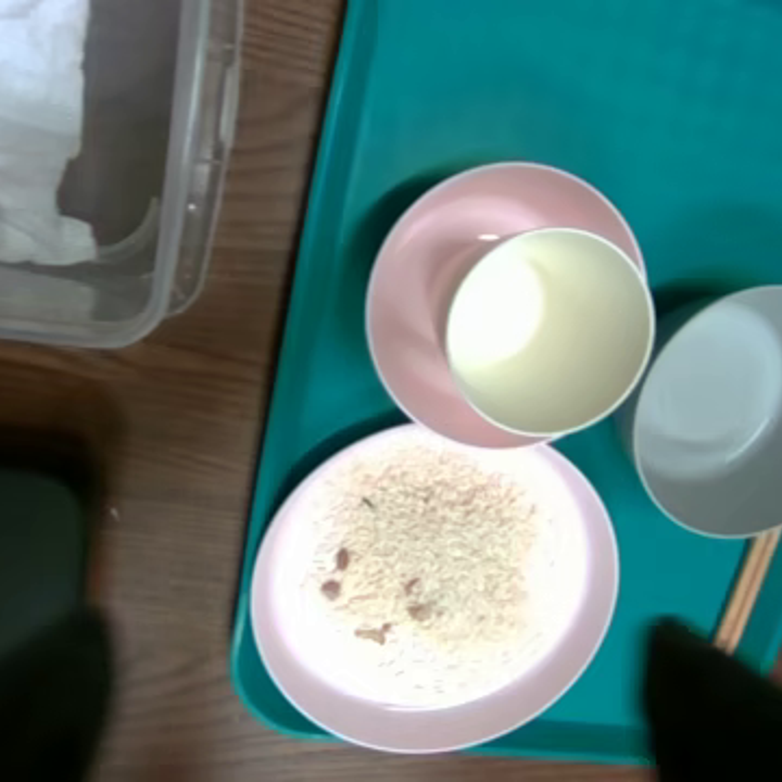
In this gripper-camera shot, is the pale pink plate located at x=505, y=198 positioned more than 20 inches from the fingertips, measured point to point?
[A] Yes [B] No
[B] No
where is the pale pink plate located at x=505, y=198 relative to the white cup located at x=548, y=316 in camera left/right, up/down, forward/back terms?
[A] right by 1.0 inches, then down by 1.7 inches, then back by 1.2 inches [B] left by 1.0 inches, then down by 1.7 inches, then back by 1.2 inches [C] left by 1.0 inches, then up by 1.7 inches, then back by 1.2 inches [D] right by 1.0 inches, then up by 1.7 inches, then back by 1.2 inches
[C] left by 1.0 inches, then up by 1.7 inches, then back by 1.2 inches
